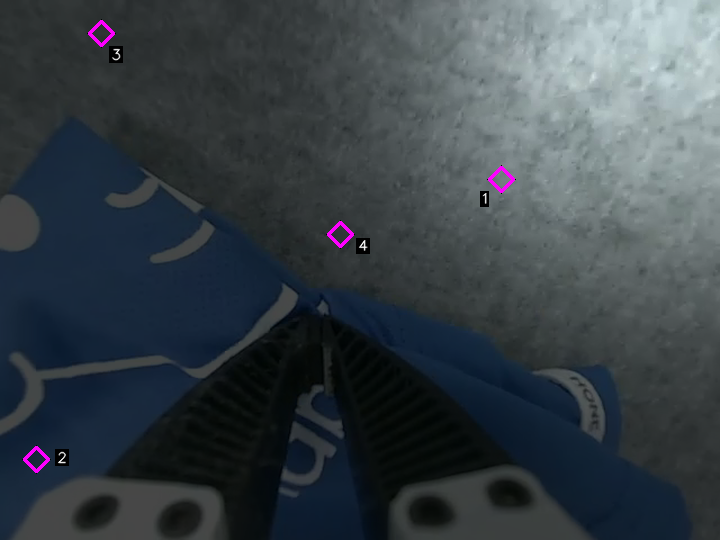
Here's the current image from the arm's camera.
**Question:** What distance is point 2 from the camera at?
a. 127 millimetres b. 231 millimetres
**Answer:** a. 127 millimetres

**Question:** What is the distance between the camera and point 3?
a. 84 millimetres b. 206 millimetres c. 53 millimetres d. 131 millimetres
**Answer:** d. 131 millimetres

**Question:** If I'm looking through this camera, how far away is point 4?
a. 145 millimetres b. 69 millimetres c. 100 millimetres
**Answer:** a. 145 millimetres

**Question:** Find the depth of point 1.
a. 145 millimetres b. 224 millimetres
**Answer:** a. 145 millimetres

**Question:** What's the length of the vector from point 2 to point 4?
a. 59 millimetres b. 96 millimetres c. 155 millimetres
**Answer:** b. 96 millimetres

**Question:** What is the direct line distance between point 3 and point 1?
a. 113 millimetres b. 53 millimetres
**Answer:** a. 113 millimetres

